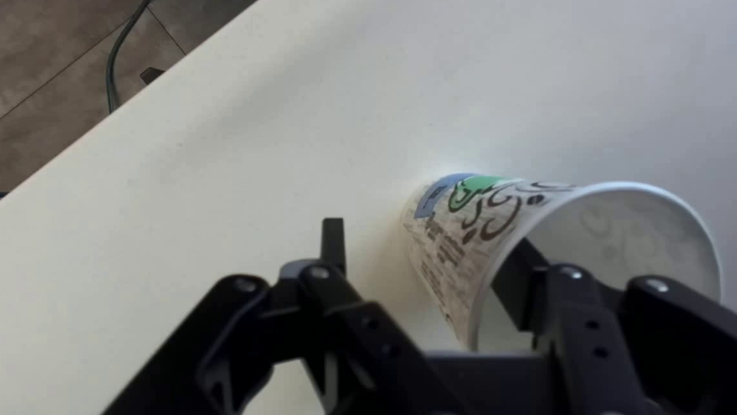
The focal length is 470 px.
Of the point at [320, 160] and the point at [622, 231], the point at [320, 160] is lower.
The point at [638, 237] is 0.095 m above the table.
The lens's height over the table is 0.235 m.
